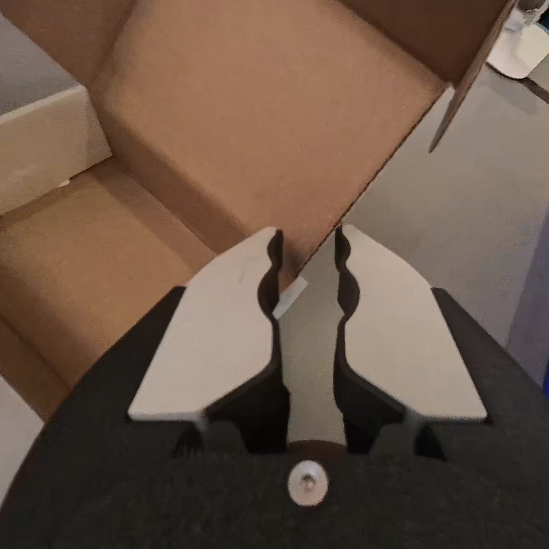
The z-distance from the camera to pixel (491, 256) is 0.246 meters.
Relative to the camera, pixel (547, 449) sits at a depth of 0.054 meters.
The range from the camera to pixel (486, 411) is 0.060 meters.
